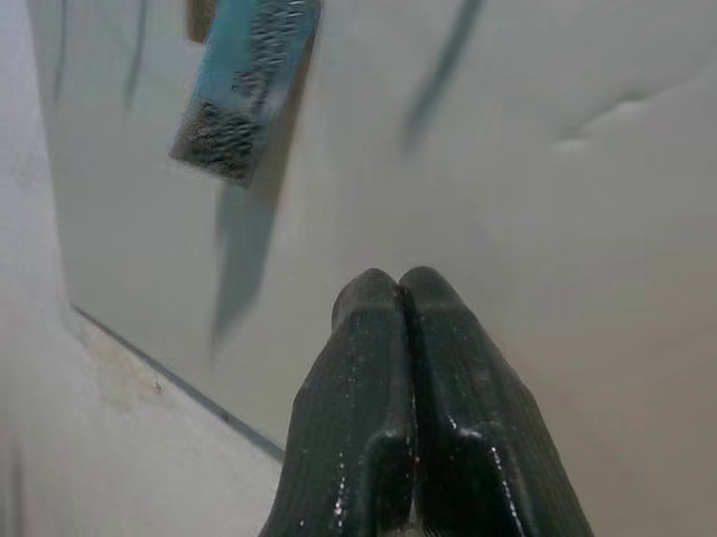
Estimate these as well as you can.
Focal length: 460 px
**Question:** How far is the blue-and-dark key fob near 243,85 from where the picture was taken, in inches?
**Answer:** 4.4 in

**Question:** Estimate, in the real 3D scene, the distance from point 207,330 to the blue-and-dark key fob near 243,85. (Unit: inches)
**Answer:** 3.5 in

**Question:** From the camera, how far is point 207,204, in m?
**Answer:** 0.145 m

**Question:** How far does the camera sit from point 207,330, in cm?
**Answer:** 16.3 cm

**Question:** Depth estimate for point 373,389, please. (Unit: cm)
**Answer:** 6.1 cm

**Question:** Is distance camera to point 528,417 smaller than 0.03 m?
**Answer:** no

